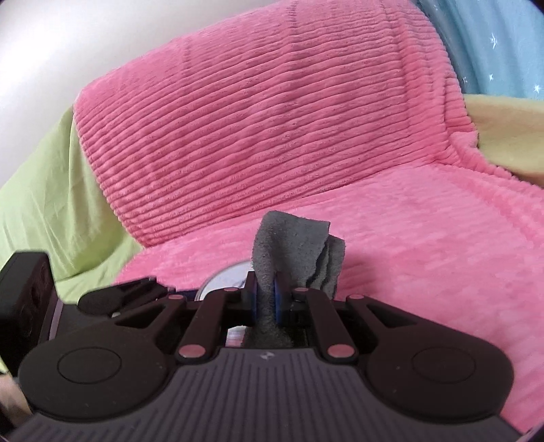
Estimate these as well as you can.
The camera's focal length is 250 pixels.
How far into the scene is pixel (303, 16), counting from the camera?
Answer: 39.0 centimeters
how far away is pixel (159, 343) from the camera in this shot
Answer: 6.1 centimeters
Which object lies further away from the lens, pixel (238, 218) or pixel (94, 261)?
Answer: pixel (94, 261)
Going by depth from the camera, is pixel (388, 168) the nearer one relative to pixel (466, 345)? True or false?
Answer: false
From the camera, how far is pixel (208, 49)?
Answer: 41.8 centimeters
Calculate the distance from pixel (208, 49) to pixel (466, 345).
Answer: 56.0 centimeters
